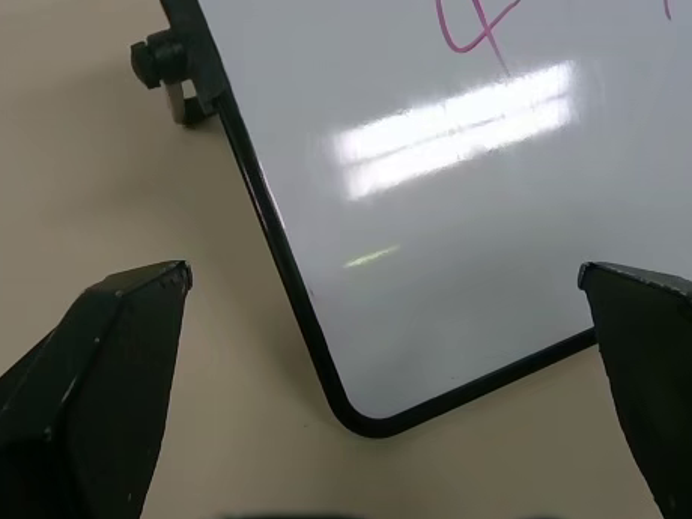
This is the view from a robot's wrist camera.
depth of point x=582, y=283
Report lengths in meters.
0.109
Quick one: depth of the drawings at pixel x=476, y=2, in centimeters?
16.9
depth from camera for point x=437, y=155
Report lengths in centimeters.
16.5
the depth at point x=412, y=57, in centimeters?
16.5
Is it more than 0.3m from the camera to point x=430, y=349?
No.
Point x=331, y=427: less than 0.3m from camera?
Yes.
